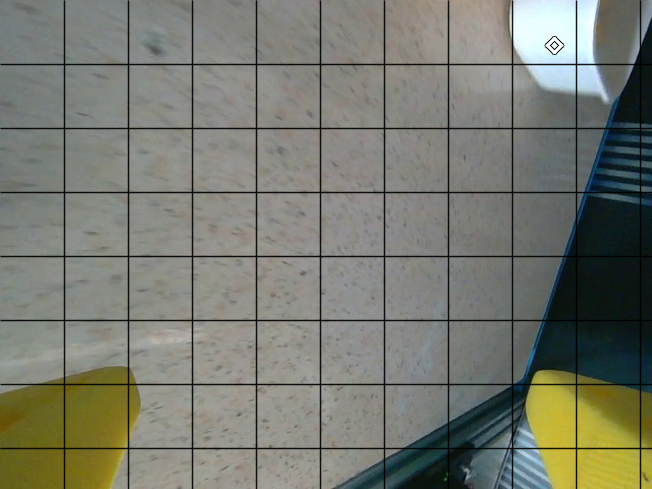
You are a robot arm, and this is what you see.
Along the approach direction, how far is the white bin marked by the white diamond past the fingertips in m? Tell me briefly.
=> 0.27 m from the fingertips.
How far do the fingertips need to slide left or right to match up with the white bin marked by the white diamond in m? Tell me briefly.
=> That's 0.17 m to the right.
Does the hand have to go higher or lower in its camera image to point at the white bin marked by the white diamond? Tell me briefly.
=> Shift up.
